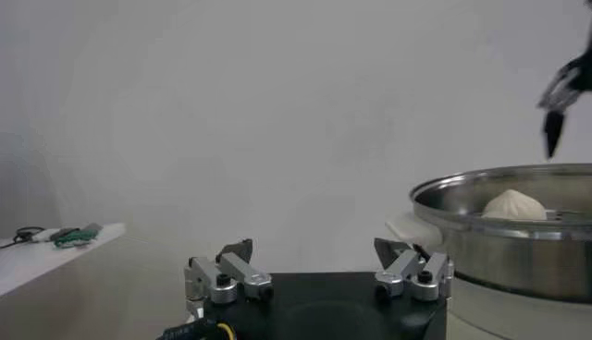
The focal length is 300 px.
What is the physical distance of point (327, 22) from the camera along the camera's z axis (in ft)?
2.06

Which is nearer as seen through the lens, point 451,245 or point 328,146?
point 451,245

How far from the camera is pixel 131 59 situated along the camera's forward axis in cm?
65.1

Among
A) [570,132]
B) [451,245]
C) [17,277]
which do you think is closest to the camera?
[451,245]

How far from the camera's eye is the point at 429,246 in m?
0.34

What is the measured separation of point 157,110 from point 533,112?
31.72 inches

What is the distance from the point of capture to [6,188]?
0.70m

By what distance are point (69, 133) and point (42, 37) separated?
0.690 feet

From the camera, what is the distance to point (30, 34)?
25.70 inches

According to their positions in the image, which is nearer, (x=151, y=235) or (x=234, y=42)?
(x=234, y=42)

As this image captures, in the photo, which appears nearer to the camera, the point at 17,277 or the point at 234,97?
the point at 17,277

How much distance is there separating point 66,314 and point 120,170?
0.40 metres

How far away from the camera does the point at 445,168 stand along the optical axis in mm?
659

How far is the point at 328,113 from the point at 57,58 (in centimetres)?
60.3

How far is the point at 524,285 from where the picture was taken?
275 mm

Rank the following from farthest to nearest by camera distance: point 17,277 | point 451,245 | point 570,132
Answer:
1. point 570,132
2. point 17,277
3. point 451,245

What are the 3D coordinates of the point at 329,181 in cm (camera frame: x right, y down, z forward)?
(6.8, 1.9, 67.2)

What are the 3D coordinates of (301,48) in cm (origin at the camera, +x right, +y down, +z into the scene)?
(0.5, -26.1, 63.6)

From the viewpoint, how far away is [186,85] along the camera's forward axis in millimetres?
654

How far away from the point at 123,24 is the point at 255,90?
0.32 m

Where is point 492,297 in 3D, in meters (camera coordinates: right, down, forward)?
(0.193, 0.124, 0.299)

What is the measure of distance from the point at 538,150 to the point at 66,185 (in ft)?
3.47

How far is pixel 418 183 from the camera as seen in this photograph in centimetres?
66.5
